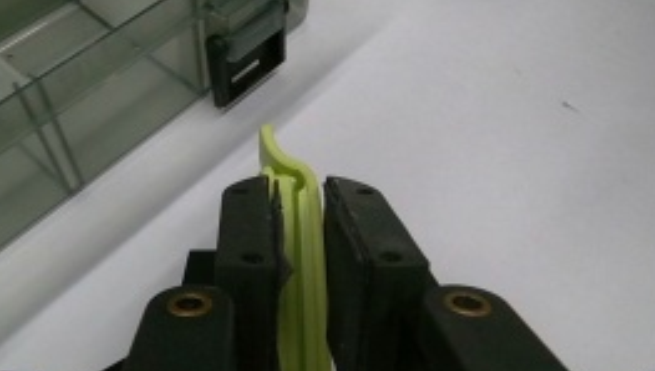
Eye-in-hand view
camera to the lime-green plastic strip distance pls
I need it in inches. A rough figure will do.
4 inches.
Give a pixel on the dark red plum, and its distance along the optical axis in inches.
Not in frame.
